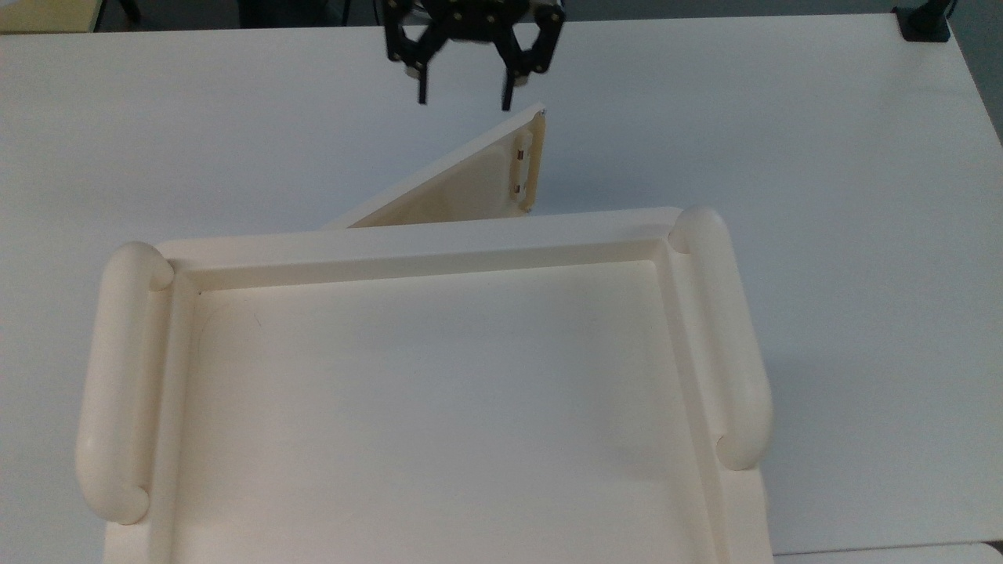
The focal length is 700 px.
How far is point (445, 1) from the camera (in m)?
0.531
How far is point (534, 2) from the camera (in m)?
0.540
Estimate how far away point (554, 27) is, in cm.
54.9
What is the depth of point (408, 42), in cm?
57.4
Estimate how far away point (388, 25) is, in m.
0.545
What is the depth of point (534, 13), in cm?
54.7
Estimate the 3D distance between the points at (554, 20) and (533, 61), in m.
0.040
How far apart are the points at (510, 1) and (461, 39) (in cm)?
5.1
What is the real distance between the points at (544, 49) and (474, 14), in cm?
6.4
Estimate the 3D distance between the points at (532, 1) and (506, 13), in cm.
2.2
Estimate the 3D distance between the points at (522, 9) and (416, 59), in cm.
9.6
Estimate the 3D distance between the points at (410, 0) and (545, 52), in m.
0.115
